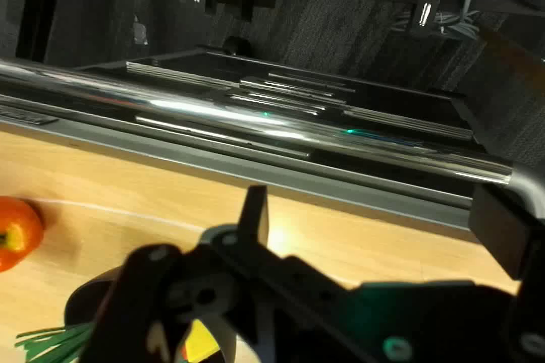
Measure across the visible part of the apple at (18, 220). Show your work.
Actual size ~ 6.5 cm
Edge pixels: (18, 197), (18, 263)
Apparent size = 263 - 197 = 66 px
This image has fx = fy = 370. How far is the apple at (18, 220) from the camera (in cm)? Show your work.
Distance = focal length * actual size / apparent size = 370 * 6.5 / 66 = 36.4 cm
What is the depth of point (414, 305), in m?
0.086
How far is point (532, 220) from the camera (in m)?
0.129
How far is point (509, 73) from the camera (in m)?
0.929
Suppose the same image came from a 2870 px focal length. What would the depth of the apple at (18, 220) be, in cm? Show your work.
Distance = focal length * actual size / apparent size = 2870 * 6.5 / 66 = 282.7 cm
